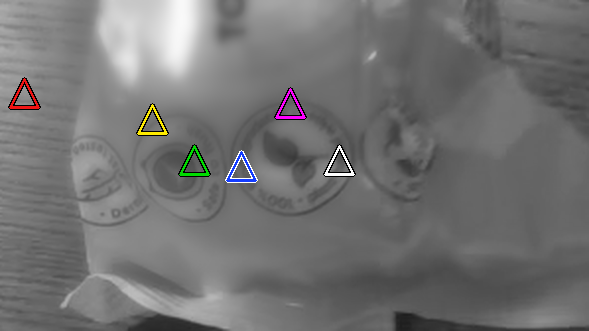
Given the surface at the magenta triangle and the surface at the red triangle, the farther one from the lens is the surface at the red triangle.
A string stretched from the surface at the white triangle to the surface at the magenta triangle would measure 1 centimeter.
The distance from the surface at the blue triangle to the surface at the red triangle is 6 centimeters.
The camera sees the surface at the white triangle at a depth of 8 centimeters.
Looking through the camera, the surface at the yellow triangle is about 8 centimeters away.
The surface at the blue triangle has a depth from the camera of 8 centimeters.
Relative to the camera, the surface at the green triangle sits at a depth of 8 centimeters.
